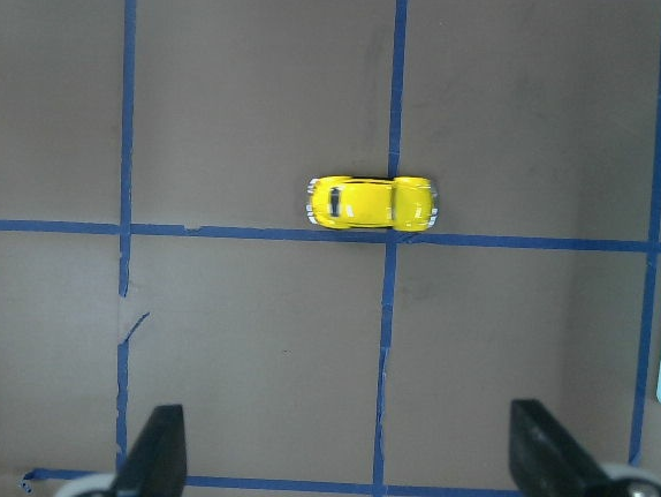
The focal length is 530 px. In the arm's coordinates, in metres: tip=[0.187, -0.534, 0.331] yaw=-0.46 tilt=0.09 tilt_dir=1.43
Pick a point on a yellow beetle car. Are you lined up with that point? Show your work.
Yellow beetle car: pixel (343, 202)
Spot straight below the gripper: (329, 281)
Gap right in the image ≈ 0.012 m
Gap up in the image ≈ 0.072 m
Image right, in the arm's axes = (cos(yaw), sin(yaw)) = (cos(-0.46), sin(-0.46)) = (0.896, -0.444)
Image up, in the arm's axes = (-sin(yaw), cos(yaw)) = (0.444, 0.896)
Move = gap right × image right + gap up × image up = 0.012 × (0.896, -0.444) + 0.072 × (0.444, 0.896) = (0.043, 0.059) m
Goal = tip + move = (0.187, -0.534) + (0.043, 0.059) = (0.230, -0.475) m
Distance to move = √(0.043² + 0.059²) = 0.073 m
Lined up (within 0.02 m)? 0.073 ≥ 0.02, so no
